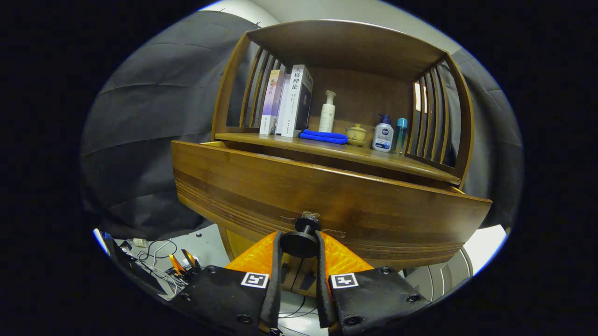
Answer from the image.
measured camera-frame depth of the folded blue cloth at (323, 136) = 408mm
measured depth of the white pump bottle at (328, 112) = 437mm
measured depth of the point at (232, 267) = 73mm
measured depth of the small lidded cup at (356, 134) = 443mm
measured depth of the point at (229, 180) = 169mm
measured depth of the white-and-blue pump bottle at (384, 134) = 420mm
